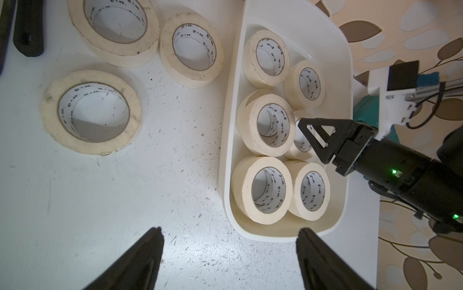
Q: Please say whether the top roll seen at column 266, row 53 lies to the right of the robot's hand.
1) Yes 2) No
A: 1
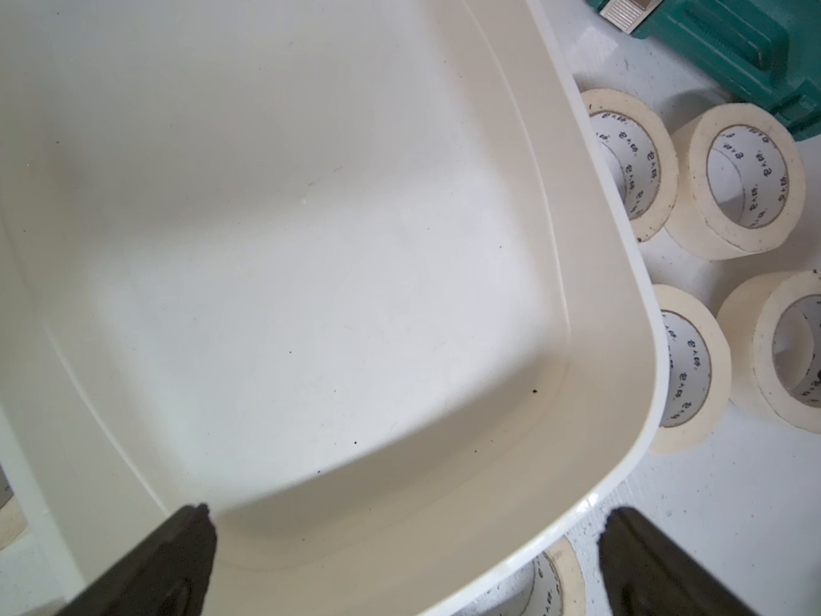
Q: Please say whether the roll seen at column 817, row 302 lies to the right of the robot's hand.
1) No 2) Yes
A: 2
